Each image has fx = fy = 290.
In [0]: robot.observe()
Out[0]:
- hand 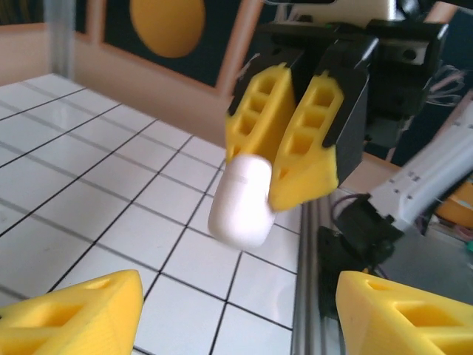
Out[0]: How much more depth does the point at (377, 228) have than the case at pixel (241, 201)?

29.2cm

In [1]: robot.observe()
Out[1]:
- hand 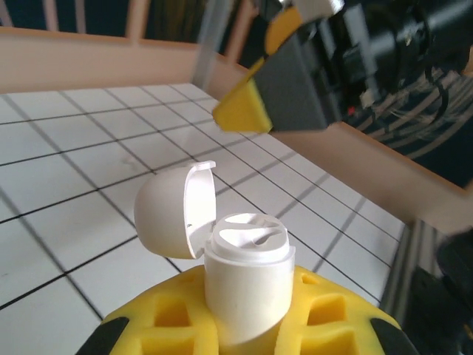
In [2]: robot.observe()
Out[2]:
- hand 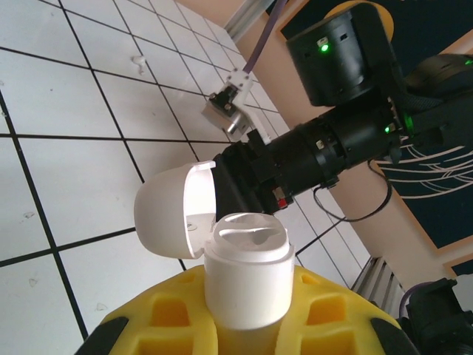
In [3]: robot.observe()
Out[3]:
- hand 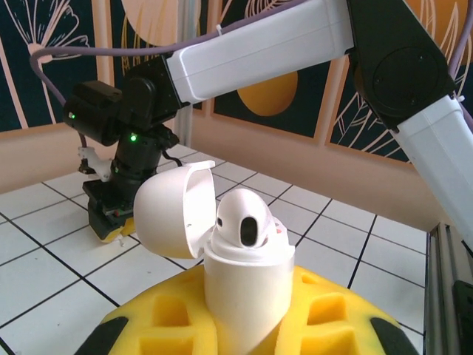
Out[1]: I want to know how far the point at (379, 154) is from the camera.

70.9cm

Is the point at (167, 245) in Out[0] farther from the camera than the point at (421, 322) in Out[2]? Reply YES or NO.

YES

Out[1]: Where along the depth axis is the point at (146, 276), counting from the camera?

33.7cm

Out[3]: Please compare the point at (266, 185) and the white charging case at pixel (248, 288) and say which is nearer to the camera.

the white charging case at pixel (248, 288)

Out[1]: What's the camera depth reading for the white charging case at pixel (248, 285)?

6.1cm

